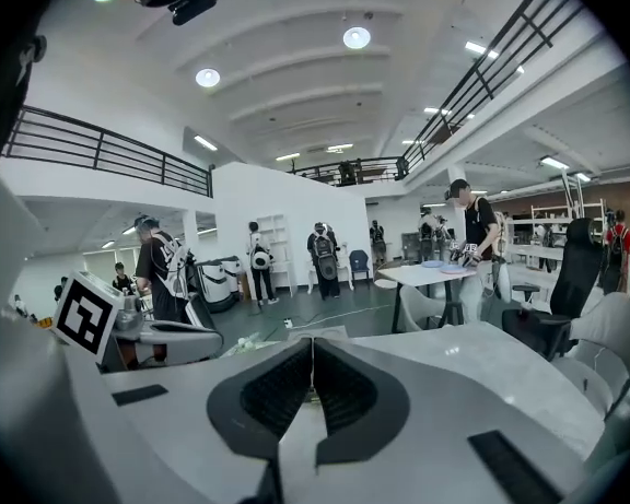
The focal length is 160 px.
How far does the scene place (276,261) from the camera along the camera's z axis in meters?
3.947

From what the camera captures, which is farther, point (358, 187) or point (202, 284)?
point (358, 187)

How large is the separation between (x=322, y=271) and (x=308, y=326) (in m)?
1.148

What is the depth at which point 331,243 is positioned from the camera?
314.9 centimetres

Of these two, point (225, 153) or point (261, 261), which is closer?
point (261, 261)

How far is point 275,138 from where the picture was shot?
631.0 cm

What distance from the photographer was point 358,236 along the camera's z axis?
3.827m

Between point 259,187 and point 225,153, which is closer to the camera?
point 259,187

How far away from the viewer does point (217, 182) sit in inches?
155.11

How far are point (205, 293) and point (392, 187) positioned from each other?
5857mm

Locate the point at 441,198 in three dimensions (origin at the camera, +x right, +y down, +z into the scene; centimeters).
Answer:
(507.6, -218.7, 561.3)

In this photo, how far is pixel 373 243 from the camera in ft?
17.817

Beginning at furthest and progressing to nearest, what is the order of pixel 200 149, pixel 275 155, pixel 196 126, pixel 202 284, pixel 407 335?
pixel 275 155 > pixel 200 149 > pixel 196 126 > pixel 202 284 > pixel 407 335

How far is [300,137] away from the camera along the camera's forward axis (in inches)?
256.83

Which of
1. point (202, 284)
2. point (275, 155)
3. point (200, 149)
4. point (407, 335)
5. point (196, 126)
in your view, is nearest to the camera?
point (407, 335)

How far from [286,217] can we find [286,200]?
39.7cm

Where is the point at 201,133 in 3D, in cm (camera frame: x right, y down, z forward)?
(-346.9, -367.6, 391.7)

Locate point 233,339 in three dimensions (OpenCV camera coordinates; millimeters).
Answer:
(-1135, 1215, 2004)

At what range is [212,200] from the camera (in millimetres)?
3998

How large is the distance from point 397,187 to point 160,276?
5.952 metres

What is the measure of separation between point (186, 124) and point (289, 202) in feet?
12.669

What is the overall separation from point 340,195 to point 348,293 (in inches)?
88.75

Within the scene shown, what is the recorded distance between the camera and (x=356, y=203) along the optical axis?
3.796 metres
